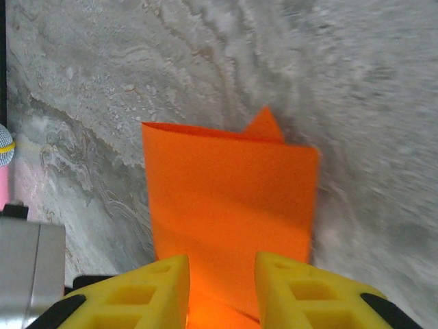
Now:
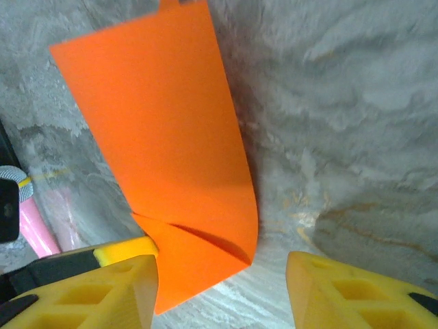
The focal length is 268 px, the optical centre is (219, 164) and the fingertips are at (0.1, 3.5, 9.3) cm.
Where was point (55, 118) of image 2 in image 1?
[102, 129]
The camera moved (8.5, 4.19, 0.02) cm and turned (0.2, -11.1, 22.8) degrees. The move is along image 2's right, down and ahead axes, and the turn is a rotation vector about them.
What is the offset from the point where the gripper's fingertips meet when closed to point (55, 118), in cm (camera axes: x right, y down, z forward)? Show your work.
Match in image 1: (102, 129)
Lens distortion: small
Without the rotation = (102, 129) rotated by (-0.2, 11.1, -22.8) degrees = (155, 167)
Shift in x = 155 − 55 = 100 px
Pixels from centre = 155 − 219 = -64 px
Depth = (focal length × move right − pixels from centre × move ahead) ÷ shift = (268 × 8.5 − (-64) × 0.02) ÷ 100 = (2278 − (-1.28)) ÷ 100 = 2279.28 ÷ 100 = 22.8 cm
Right of the camera ≈ -14.2 cm
Down from the camera ≈ -4.0 cm
Offset = (right, down, depth) − fingertips = (-14.2, -4.0, 22.8) − (0.1, 3.5, 9.3) = (-14.3, -7.5, 13.5) cm
Would the fingertips close on that exact spot? no
